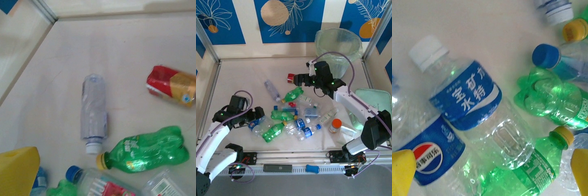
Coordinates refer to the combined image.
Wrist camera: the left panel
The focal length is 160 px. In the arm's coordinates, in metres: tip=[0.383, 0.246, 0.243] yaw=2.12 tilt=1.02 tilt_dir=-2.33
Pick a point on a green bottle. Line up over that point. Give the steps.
Green bottle: pixel (149, 149)
Spot straight below the gripper: (162, 173)
Error right in the image ≈ -0.016 m
Error up in the image ≈ 0.035 m
Image right, in the arm's axes = (cos(yaw), sin(yaw)) = (cos(2.12), sin(2.12)) = (-0.522, 0.853)
Image up, in the arm's axes = (-sin(yaw), cos(yaw)) = (-0.853, -0.522)
Move = error right × image right + error up × image up = -0.016 × (-0.522, 0.853) + 0.035 × (-0.853, -0.522) = (-0.022, -0.032) m
Goal = tip + move = (0.383, 0.246) + (-0.022, -0.032) = (0.361, 0.214) m
Length of the move = √((-0.022)² + (-0.032)²) = 0.039 m
Lined up to begin with (within 0.02 m)? 0.039 ≥ 0.02, so no
